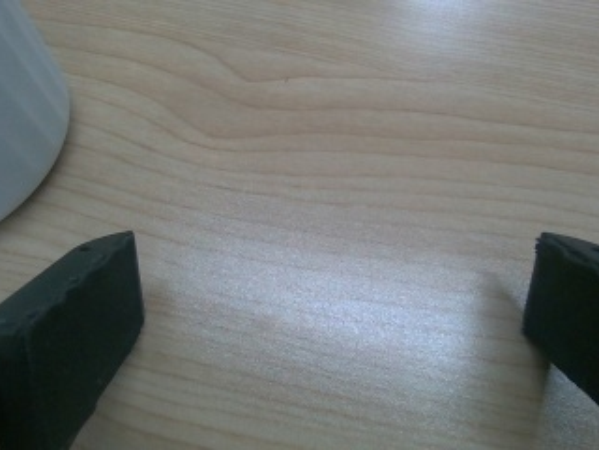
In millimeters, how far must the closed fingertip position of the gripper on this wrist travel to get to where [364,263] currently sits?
12

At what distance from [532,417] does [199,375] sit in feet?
0.244

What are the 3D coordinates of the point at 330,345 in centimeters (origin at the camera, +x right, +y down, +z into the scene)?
(0.7, 2.8, 9.5)

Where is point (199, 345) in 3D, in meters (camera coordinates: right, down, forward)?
(-0.023, 0.028, 0.095)

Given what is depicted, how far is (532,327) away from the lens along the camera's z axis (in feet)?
0.303

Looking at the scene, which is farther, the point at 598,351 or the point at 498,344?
the point at 498,344

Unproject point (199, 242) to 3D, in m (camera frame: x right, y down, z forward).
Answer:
(-0.026, 0.005, 0.107)

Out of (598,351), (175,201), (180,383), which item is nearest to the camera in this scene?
(598,351)

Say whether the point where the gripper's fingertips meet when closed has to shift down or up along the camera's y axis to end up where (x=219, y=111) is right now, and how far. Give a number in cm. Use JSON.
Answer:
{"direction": "up", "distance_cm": 4.4}

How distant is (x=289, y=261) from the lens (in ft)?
0.343

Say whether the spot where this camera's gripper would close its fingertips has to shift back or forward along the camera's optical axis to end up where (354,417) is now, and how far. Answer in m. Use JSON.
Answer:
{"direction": "back", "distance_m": 0.024}

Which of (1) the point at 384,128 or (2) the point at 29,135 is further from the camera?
(1) the point at 384,128

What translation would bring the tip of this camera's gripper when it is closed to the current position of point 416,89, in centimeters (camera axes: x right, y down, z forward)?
(3.0, -5.2, 1.9)

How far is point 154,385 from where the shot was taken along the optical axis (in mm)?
91

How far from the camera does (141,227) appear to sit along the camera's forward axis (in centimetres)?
10.8

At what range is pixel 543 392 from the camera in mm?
91

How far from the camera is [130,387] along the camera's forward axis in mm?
91

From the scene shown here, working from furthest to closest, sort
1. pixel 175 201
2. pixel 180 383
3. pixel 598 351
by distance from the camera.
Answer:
pixel 175 201 → pixel 180 383 → pixel 598 351

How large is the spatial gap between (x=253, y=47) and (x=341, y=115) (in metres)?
0.042

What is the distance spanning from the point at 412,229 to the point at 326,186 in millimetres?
26

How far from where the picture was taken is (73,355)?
0.210 ft

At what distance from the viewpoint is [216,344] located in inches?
3.75

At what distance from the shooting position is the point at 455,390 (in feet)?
0.299

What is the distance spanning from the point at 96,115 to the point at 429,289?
111mm

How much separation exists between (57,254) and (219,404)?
2.27 inches

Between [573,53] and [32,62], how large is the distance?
168mm

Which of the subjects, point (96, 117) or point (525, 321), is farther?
point (96, 117)
